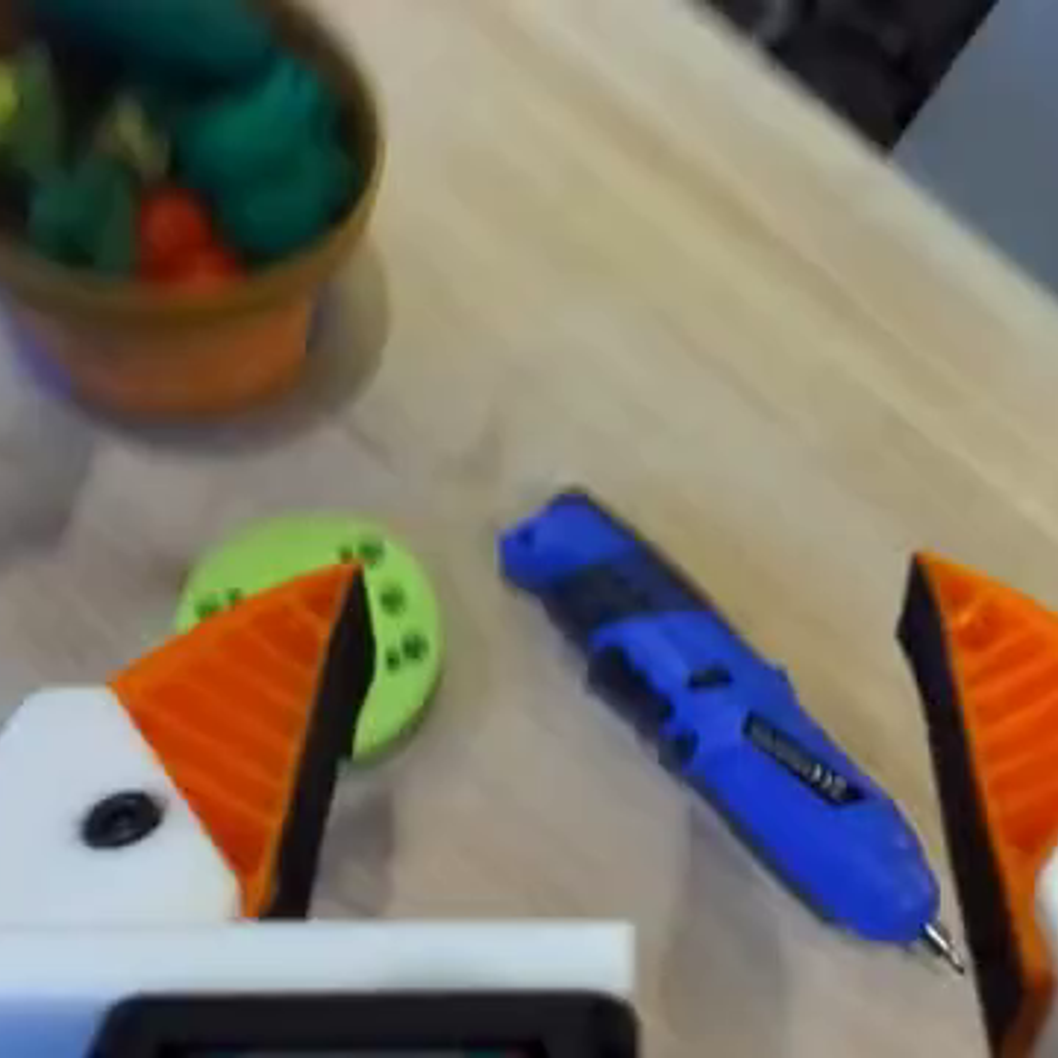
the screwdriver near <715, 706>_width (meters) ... 0.054
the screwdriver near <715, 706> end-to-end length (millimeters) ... 222
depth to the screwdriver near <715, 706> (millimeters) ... 384
